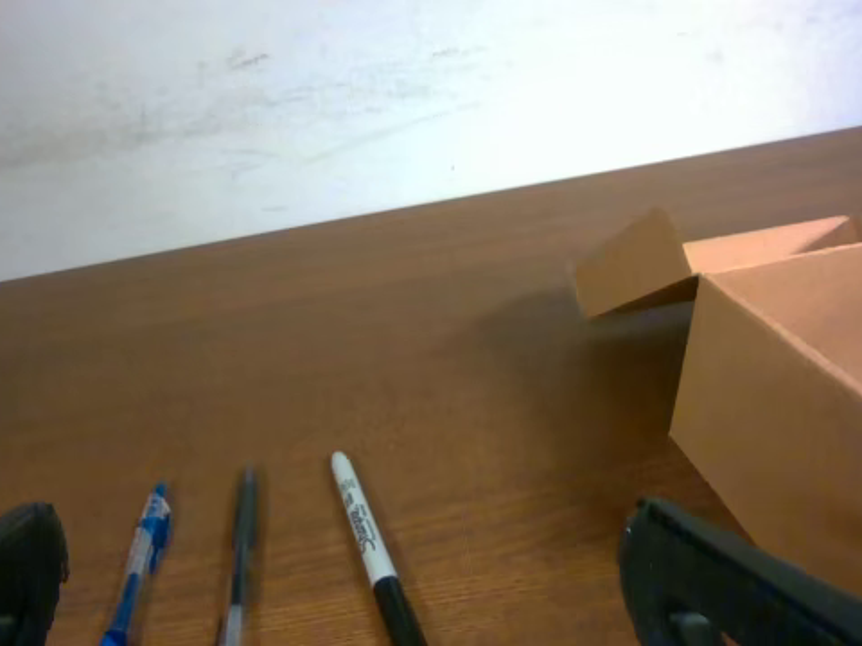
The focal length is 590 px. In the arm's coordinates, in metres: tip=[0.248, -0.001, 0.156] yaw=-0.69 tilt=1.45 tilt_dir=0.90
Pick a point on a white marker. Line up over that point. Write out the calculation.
White marker: pixel (395, 611)
Spot straight below the gripper: below the picture
Offset right in the picture ≈ -0.002 m
Offset up in the picture ≈ 0.080 m
Picture right, in the arm's axes = (cos(yaw), sin(yaw)) = (cos(-0.69), sin(-0.69)) = (0.771, -0.637)
Picture up, in the arm's axes = (-sin(yaw), cos(yaw)) = (0.637, 0.771)
Move = offset right × picture right + offset up × picture up = -0.002 × (0.771, -0.637) + 0.080 × (0.637, 0.771) = (0.049, 0.063) m
Target = tip + move = (0.248, -0.001) + (0.049, 0.063) = (0.297, 0.062) m
Distance to move = √(0.049² + 0.063²) = 0.080 m
Lined up to begin with (within 0.02 m)? 0.080 ≥ 0.02, so no
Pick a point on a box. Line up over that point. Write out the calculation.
Box: pixel (796, 427)
Spot straight below the gripper: below the picture
Offset right in the picture ≈ 0.158 m
Offset up in the picture ≈ 0.102 m
Picture right, in the arm's axes = (cos(yaw), sin(yaw)) = (cos(-0.69), sin(-0.69)) = (0.771, -0.637)
Picture up, in the arm's axes = (-sin(yaw), cos(yaw)) = (0.637, 0.771)
Move = offset right × picture right + offset up × picture up = 0.158 × (0.771, -0.637) + 0.102 × (0.637, 0.771) = (0.187, -0.022) m
Target = tip + move = (0.248, -0.001) + (0.187, -0.022) = (0.435, -0.023) m
Distance to move = √(0.187² + (-0.022)²) = 0.188 m
Lined up to begin with (within 0.02 m)? 0.188 ≥ 0.02, so no
